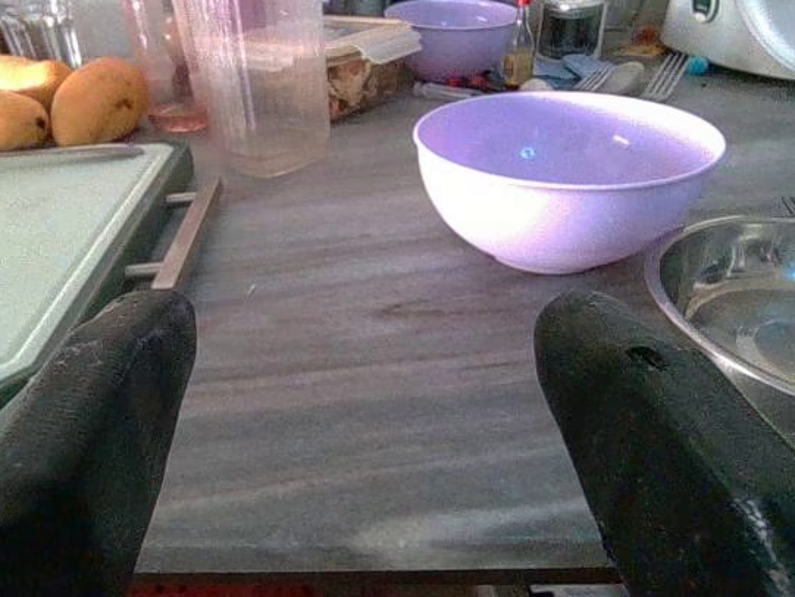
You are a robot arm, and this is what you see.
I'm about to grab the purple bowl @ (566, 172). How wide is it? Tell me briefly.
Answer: The purple bowl @ (566, 172): about 11.4 centimetres.
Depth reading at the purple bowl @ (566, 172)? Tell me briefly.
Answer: 32.0 centimetres from the camera.
